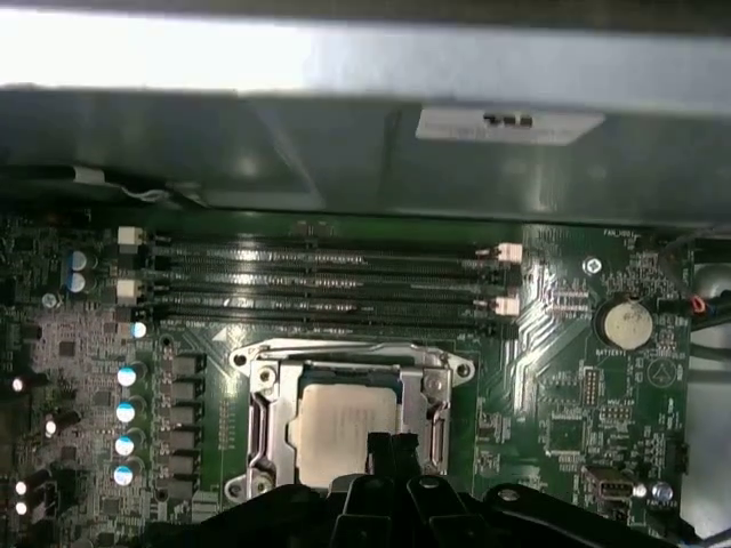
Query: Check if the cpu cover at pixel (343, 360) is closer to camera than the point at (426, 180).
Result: Nope.
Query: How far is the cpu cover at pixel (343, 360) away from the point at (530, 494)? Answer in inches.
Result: 3.7 inches.
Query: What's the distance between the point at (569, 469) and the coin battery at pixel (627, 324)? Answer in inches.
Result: 2.6 inches.
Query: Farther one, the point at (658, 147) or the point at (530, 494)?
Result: The point at (530, 494).
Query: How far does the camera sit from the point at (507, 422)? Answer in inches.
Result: 7.5 inches.
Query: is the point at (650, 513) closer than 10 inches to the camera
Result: Yep.
